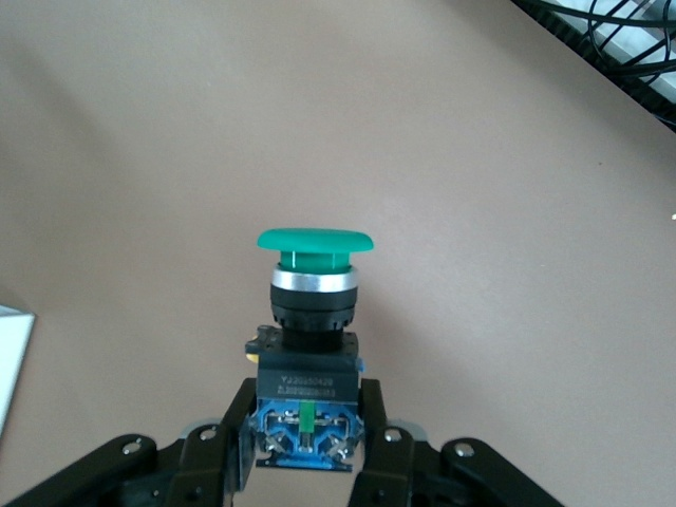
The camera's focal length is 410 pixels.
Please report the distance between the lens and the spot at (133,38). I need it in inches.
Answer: Somewhere near 18.2 in.
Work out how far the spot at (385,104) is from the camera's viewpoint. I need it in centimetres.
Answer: 41.3 cm from the camera.
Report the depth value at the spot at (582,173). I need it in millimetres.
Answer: I'd say 380 mm.
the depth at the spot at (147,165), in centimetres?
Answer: 45.1 cm from the camera.
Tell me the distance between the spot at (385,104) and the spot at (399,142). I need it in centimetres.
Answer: It's about 4.3 cm.
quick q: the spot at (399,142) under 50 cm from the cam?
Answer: Yes
